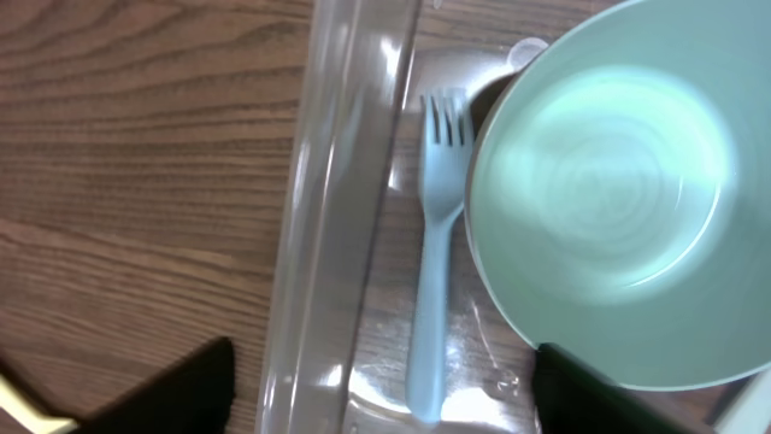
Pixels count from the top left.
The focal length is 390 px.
<question>Move the jaws to point at the container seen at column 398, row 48: how far each way?</question>
<answer>right: 0.5 centimetres / up: 6.3 centimetres</answer>
<question>Move the jaws to point at the teal bowl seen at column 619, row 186: how far each way?</question>
<answer>right: 9.6 centimetres / up: 1.4 centimetres</answer>
<question>Range to the container?</question>
<answer>about 17.6 centimetres</answer>
<question>The teal bowl: still ahead of the fingertips after they advance 17 centimetres in the direction they face?</question>
<answer>no</answer>
